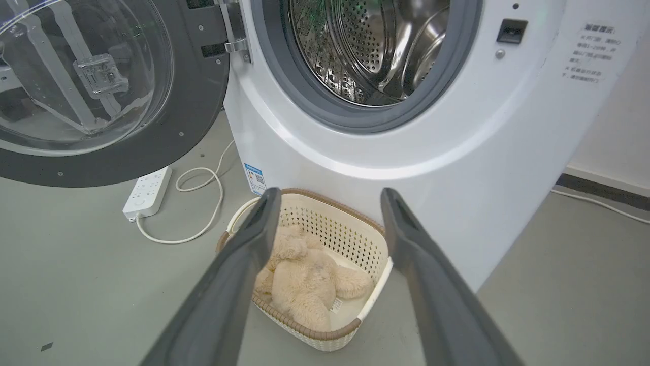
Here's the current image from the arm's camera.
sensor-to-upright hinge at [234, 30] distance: 44 cm
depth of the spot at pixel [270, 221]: 9 cm
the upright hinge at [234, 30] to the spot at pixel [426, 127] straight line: 37 cm
